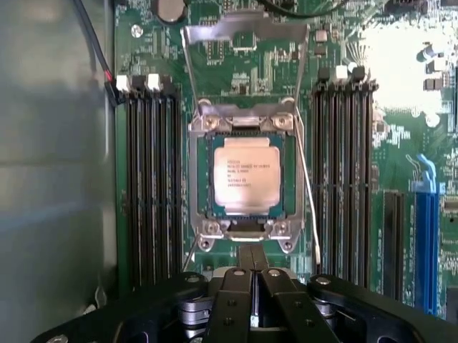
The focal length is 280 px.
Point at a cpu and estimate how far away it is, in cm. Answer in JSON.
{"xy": [245, 175], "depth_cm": 18.3}
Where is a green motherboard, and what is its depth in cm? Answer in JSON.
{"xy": [279, 79], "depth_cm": 18.7}
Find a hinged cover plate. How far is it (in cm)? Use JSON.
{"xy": [243, 29], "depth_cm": 13.1}
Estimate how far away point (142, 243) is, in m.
0.195
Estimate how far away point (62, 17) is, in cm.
14.4
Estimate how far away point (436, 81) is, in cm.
17.9
